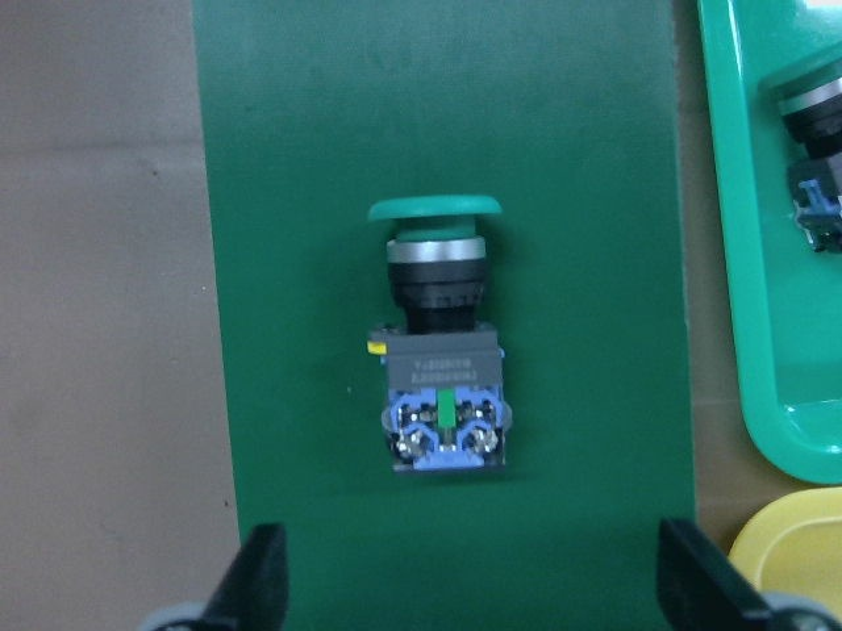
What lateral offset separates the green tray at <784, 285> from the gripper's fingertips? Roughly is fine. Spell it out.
fourteen centimetres right
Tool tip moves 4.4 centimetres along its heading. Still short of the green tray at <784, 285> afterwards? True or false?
true
